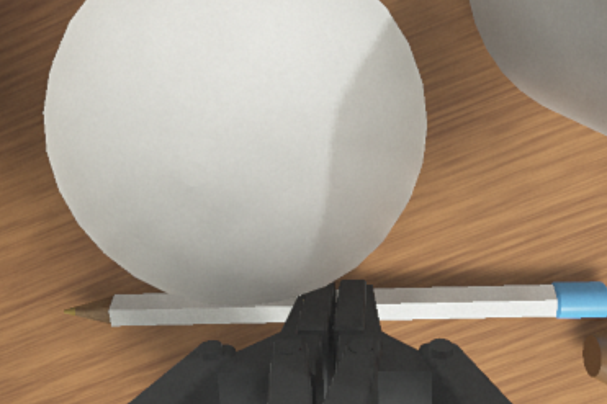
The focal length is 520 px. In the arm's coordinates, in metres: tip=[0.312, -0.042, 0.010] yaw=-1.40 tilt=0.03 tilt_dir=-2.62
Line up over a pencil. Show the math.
Pencil: at (388, 303)
Going straight down, the gripper lands at: (340, 298)
Gap right in the image ~ 0.013 m
Gap up in the image ~ -0.001 m
Image right, in the arm's axes = (cos(yaw), sin(yaw)) = (cos(-1.40), sin(-1.40)) = (0.170, -0.985)
Image up, in the arm's axes = (-sin(yaw), cos(yaw)) = (0.985, 0.170)
Move = gap right * image right + gap up * image up = 0.013 * (0.170, -0.985) + (-0.001) * (0.985, 0.170) = (0.001, -0.013) m
Target = tip + move = (0.312, -0.042) + (0.001, -0.013) = (0.313, -0.055) m
Length of the move = sqrt(0.001**2 + (-0.013)**2) = 0.013 m
Lined up before the move (within 0.02 m)? 0.013 < 0.02, so yes
